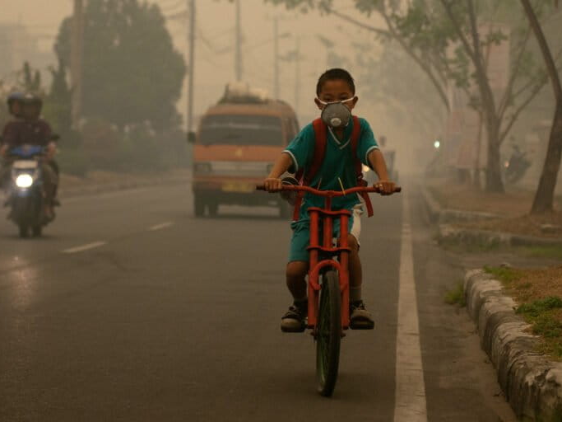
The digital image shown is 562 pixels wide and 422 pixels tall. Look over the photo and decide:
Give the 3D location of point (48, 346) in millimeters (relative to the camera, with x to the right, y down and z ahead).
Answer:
(-1532, 894, 9283)

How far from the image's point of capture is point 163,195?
3766 centimetres

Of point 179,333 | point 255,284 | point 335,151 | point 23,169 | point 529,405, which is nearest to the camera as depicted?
point 529,405

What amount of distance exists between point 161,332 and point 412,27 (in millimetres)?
22267

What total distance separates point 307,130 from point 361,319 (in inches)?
44.2

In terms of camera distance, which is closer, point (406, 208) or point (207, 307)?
point (207, 307)

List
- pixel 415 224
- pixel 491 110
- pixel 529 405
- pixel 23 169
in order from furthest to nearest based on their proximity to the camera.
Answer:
pixel 491 110, pixel 415 224, pixel 23 169, pixel 529 405

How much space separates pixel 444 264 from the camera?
16.8 metres

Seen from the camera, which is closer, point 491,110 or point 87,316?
point 87,316

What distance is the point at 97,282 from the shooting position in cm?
1364

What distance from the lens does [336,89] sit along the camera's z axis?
810cm

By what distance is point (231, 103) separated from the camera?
2916 cm

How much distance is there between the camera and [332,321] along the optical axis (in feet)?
24.5

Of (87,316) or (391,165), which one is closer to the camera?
(87,316)

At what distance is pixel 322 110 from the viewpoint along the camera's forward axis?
8018 millimetres

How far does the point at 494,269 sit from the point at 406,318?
1.51 meters

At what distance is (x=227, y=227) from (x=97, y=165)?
28953 millimetres

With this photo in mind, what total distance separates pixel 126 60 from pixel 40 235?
40172mm

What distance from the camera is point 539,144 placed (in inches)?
2343

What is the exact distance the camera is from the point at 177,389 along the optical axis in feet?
25.6

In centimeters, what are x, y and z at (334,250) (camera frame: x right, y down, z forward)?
(30, 22, 780)

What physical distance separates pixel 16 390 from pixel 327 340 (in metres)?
1.71

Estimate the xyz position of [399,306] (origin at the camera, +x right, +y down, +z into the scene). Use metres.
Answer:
(1.03, 0.82, 12.23)
